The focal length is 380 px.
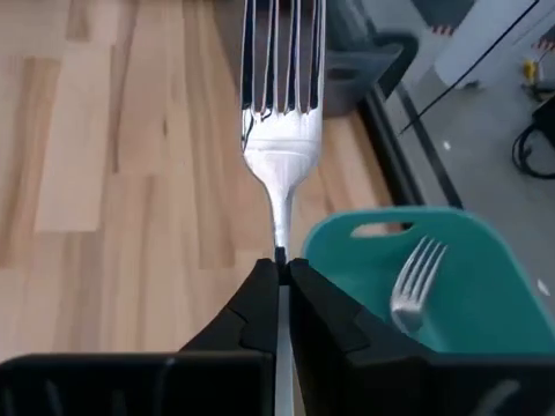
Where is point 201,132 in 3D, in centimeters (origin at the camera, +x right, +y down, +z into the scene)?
(-6.8, -6.7, 33.0)

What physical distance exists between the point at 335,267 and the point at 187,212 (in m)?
0.118

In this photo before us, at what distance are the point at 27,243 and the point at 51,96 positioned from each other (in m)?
0.137

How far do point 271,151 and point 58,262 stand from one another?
194 millimetres

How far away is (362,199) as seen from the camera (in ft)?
1.125

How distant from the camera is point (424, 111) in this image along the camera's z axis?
1828mm

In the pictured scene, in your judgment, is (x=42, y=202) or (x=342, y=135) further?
(x=342, y=135)

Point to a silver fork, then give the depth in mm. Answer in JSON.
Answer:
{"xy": [281, 142], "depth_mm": 115}

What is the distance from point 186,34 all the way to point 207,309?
296 mm

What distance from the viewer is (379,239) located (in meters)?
0.263

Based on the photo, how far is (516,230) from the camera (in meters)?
1.589

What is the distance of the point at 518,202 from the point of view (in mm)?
1684

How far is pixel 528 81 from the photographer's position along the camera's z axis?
2304 mm

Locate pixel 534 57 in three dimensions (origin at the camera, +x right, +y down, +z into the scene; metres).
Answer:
(1.608, -0.947, 2.457)

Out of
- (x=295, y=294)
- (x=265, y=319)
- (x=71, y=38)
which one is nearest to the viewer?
(x=265, y=319)

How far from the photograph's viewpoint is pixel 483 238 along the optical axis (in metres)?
0.261

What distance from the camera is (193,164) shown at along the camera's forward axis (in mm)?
308

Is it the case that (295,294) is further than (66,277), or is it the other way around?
(66,277)
